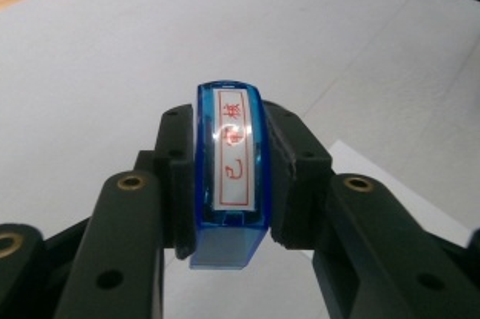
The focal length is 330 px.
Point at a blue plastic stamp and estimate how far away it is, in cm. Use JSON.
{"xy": [232, 143], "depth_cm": 10.0}
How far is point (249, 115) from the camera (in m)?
0.104
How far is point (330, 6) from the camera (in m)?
0.392
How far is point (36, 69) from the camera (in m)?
0.293
